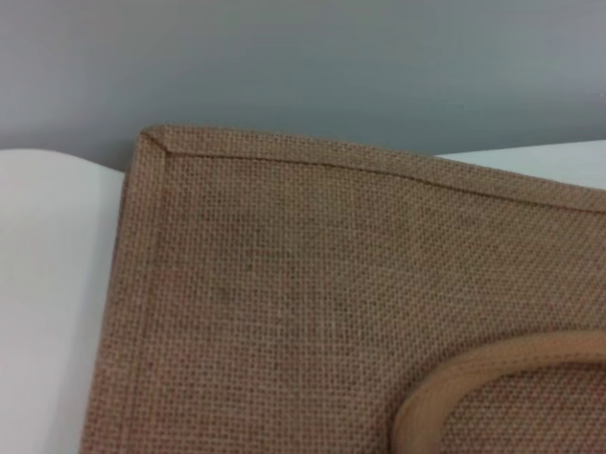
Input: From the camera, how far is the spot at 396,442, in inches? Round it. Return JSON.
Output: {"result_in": 7}
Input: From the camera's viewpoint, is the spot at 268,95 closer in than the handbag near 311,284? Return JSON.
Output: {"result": false}
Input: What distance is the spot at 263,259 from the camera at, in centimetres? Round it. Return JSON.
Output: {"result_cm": 22}
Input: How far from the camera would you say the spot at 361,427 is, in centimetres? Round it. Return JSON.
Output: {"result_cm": 19}
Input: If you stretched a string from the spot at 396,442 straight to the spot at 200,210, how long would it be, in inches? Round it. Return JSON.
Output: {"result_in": 4}
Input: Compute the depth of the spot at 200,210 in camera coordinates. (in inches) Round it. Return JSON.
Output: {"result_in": 9}
